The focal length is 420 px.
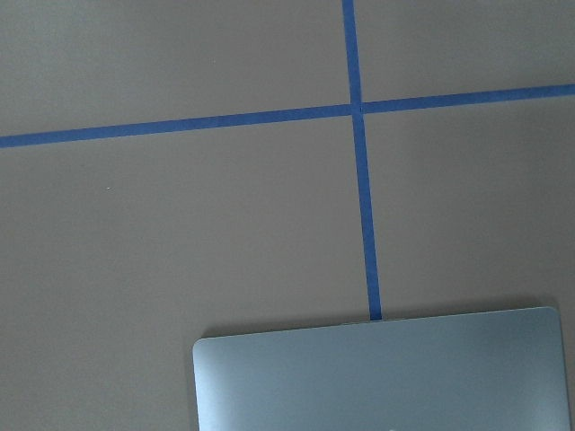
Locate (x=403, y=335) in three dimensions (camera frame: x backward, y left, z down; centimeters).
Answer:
(-34.5, -9.6, 9.7)

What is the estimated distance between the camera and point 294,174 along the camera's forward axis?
360mm

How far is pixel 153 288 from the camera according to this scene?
360 mm

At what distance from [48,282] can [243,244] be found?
173mm

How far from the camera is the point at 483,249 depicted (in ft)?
1.160

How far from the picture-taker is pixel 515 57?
0.359m

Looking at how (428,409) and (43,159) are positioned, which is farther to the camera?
(43,159)

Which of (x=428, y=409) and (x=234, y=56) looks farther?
(x=234, y=56)

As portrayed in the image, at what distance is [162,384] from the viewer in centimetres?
35.6

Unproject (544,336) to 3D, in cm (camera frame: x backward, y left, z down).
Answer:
(-34.1, -21.1, 9.7)

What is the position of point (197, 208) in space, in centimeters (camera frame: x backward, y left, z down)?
(-36.1, 7.8, -0.8)

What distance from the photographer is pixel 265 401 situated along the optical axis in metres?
0.347

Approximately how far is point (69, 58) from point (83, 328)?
23.7cm

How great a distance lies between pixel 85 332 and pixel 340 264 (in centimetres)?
22.7

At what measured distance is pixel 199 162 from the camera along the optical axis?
1.189 ft

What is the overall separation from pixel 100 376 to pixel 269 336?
15.1 cm

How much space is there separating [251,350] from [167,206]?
0.467 feet

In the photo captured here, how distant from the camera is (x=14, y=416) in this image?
359 mm

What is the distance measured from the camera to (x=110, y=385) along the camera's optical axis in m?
0.357

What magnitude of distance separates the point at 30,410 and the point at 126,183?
0.213 m
